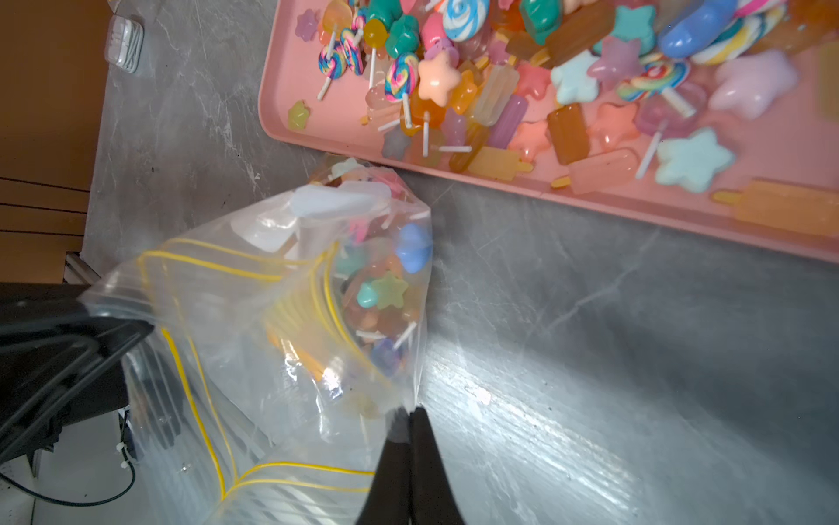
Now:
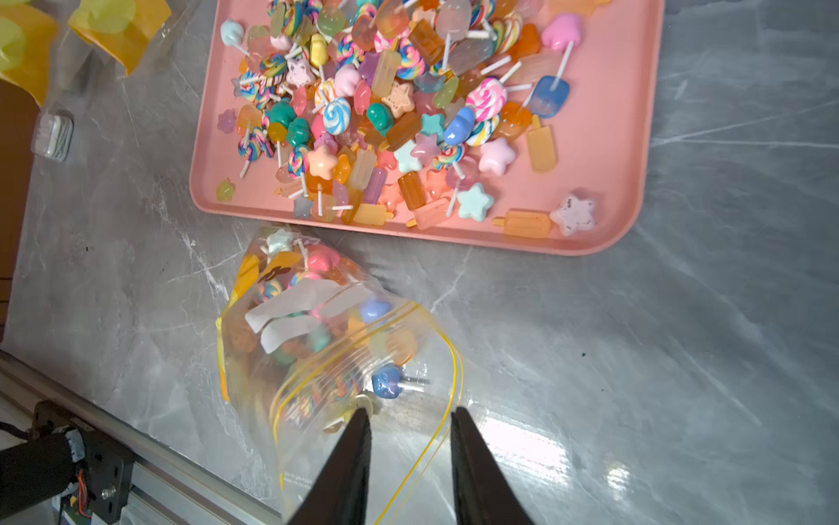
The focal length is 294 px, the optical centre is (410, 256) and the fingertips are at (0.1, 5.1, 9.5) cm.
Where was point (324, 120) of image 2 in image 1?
[444, 19]
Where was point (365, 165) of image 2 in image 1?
[500, 89]
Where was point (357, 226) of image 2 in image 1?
[471, 177]
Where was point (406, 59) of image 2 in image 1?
out of view
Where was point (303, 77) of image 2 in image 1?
out of view
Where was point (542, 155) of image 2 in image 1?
out of view
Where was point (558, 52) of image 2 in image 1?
out of view
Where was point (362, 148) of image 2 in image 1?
[496, 64]
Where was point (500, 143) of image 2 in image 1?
[769, 60]
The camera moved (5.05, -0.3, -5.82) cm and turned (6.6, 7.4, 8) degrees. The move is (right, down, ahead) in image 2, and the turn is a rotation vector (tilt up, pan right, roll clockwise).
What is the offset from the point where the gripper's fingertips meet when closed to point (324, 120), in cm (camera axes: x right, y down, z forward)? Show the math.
Match in image 1: (444, 19)
Lens distortion: small
Corrected for the turn = (444, 19) rotated by (-6.6, -7.4, -8) degrees = (376, 71)
Disparity in x = 376 - 324 = 52 px
Pixels from centre = 376 - 410 = -34 px
Depth = (focal length · move right - pixels from centre · move ahead) / disparity = (294 · 5.05 - (-34) · (-5.82)) / 52 = (1484.7 - 197.88) / 52 = 1286.82 / 52 = 24.7 cm
Right of the camera ≈ -7.2 cm
Down from the camera ≈ -10.5 cm
From the fingertips = (right, down, depth) - fingertips = (-7.2, -10.5, 24.7) - (0.1, 5.1, 9.5) = (-7.3, -15.6, 15.2) cm
Between the fingers? no
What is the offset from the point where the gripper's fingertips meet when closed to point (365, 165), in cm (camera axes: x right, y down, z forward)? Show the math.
Match in image 1: (500, 89)
Lens distortion: small
Corrected for the turn = (500, 89) rotated by (-6.6, -7.4, -8) degrees = (436, 127)
Disparity in x = 436 - 365 = 71 px
Pixels from centre = 436 - 410 = 26 px
Depth = (focal length · move right - pixels from centre · move ahead) / disparity = (294 · 5.05 - 26 · (-5.82)) / 71 = (1484.7 - (-151.32)) / 71 = 1636.02 / 71 = 23.0 cm
Right of the camera ≈ -3.5 cm
Down from the camera ≈ -6.6 cm
From the fingertips = (right, down, depth) - fingertips = (-3.5, -6.6, 23.0) - (0.1, 5.1, 9.5) = (-3.6, -11.7, 13.5) cm
Between the fingers? no
